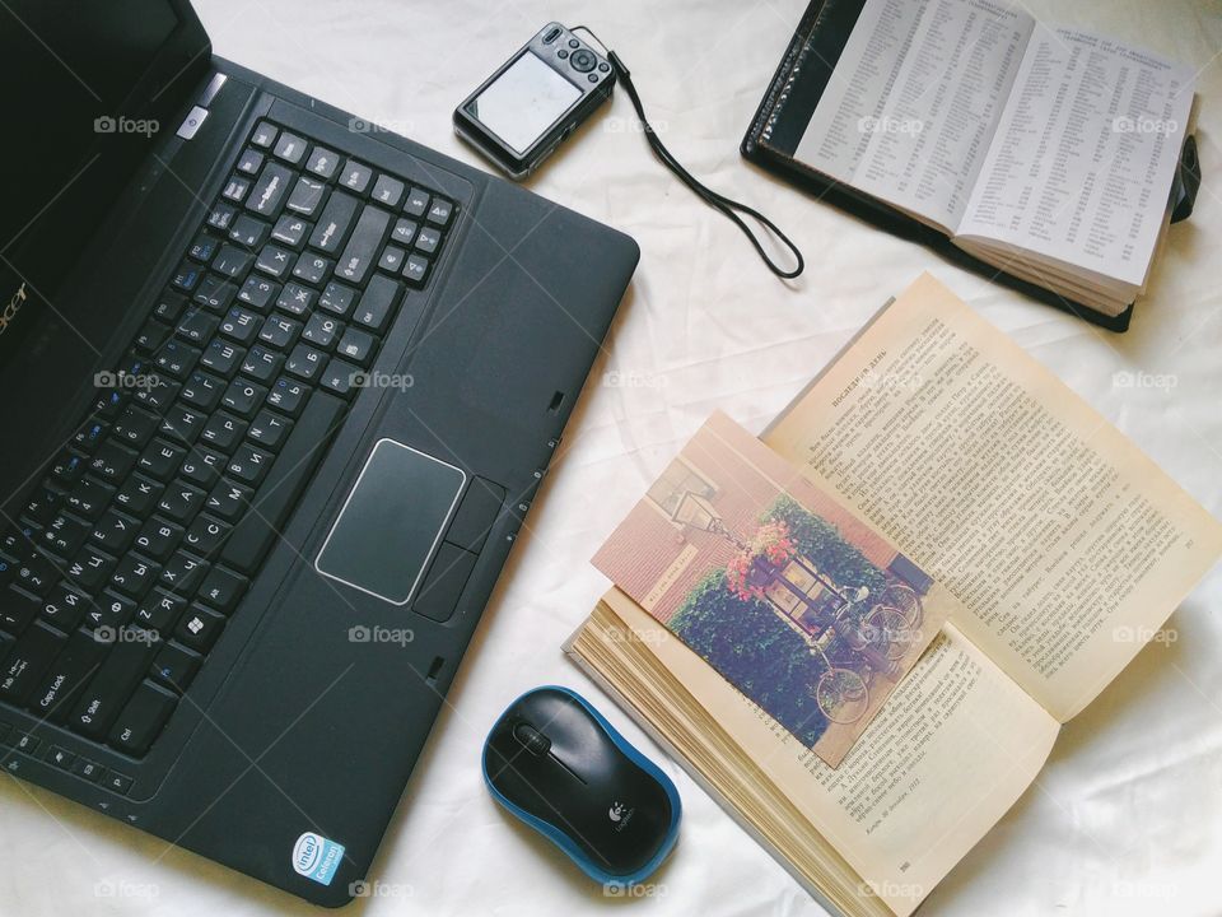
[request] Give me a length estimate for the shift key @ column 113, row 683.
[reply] 4.8cm
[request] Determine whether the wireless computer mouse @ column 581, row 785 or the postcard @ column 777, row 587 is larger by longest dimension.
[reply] the postcard
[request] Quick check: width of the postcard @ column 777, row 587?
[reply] 9.0cm
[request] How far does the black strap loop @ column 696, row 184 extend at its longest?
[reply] 15.7cm
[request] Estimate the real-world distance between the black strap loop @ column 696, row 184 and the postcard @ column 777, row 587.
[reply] 19.7cm
